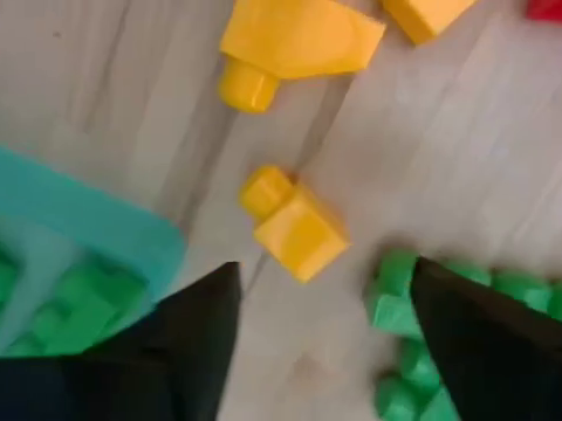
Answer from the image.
true distance the small yellow block at (295,228) to point (505,381) = 12.2 cm
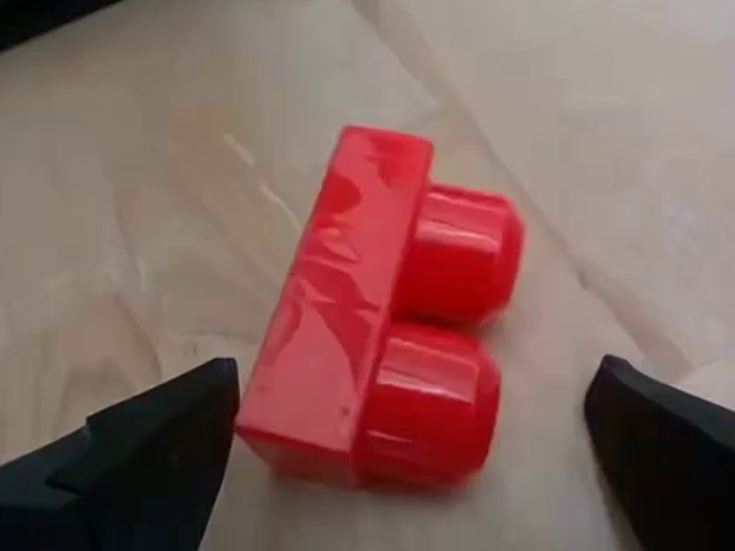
true distance the red two-stud brick at (381,331) to point (685,258) = 7.5 cm
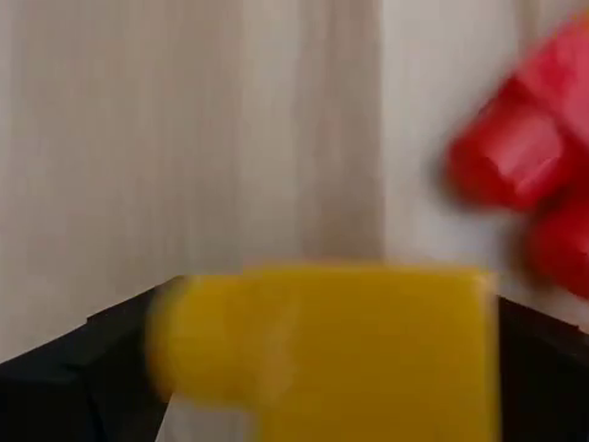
true distance point (165,324) to the red block at (577,184) = 10.2 cm
